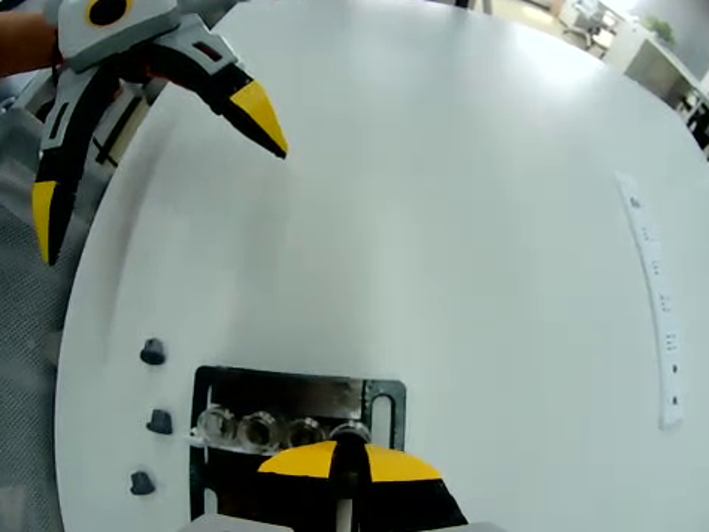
Question: Tell me the distance between the surface at [414, 105] and the surface at [345, 236]. Use inches.
Answer: About 7 inches, straight-line.

Question: From this vantage point, how far off is the surface at [394, 200]? Use inches.
Answer: The surface at [394, 200] sits about 10 inches away.

Question: How far away from the viewer does the surface at [554, 437] sit? Use inches.
Answer: The camera is 7 inches from the surface at [554, 437].

Question: Which has more distance from the camera: the surface at [496, 121] or the surface at [287, 354]?
Answer: the surface at [496, 121]

Question: How far is the surface at [414, 105] from me, looking through this camera? Use inches.
Answer: I'd say 12 inches.

Question: When you look at this photo, can you tell me which of the two, the surface at [345, 236] or the surface at [363, 102], is positioned farther away from the camera that took it?
Answer: The surface at [363, 102] is further.

Question: Estimate the true distance between the surface at [554, 437] and the surface at [496, 121]. Use inches.
Answer: About 12 inches, straight-line.

